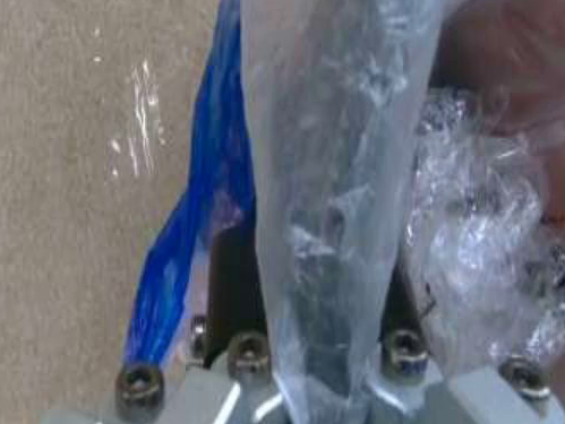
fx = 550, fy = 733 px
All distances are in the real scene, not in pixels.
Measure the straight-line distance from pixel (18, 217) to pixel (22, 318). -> roughly 5.4 cm
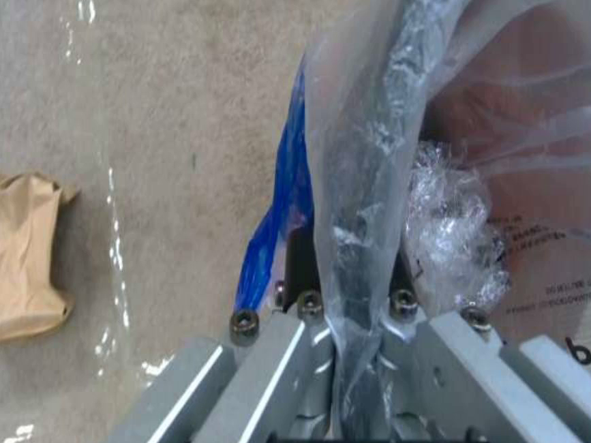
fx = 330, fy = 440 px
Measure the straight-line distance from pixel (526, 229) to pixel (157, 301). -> roughly 40.1 cm
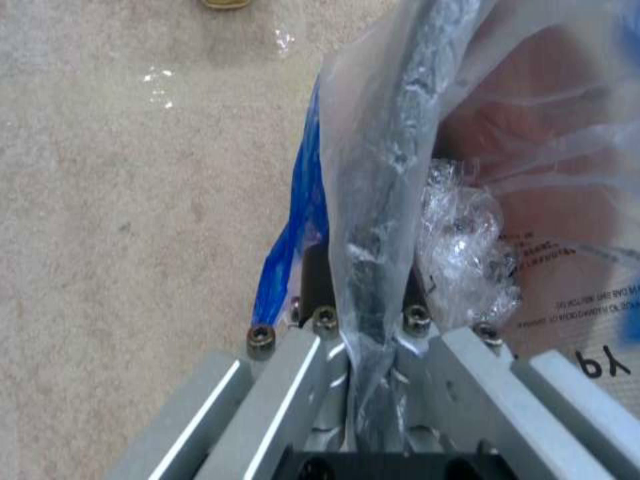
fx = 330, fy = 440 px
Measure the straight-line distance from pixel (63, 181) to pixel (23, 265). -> roughly 8.4 cm
